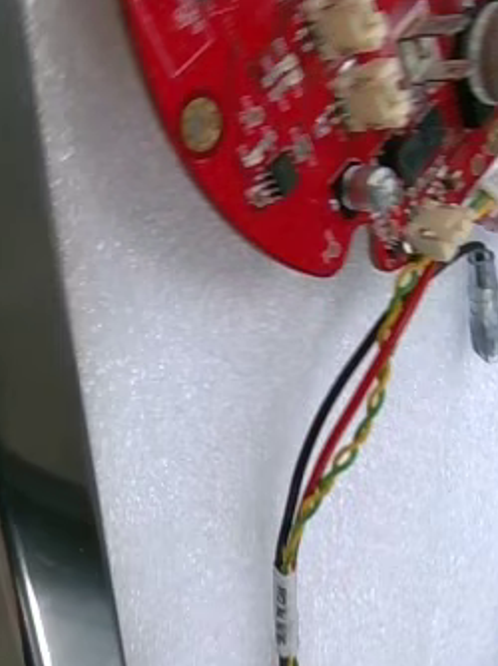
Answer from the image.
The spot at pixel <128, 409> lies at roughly 13.0 centimeters from the camera.
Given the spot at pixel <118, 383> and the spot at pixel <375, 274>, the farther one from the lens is the spot at pixel <375, 274>.
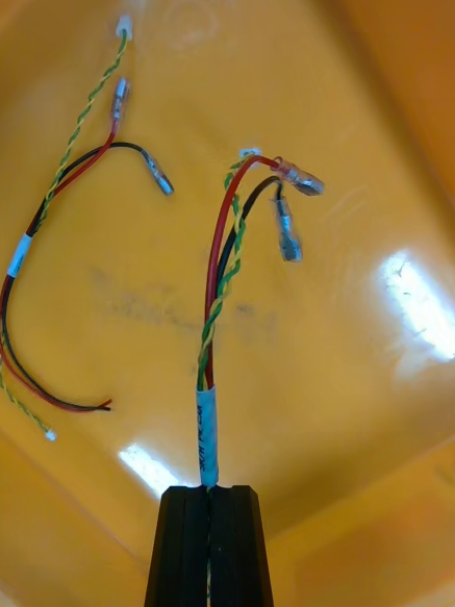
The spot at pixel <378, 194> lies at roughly 19.3 centimeters from the camera.
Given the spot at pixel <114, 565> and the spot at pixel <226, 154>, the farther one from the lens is the spot at pixel <114, 565>.
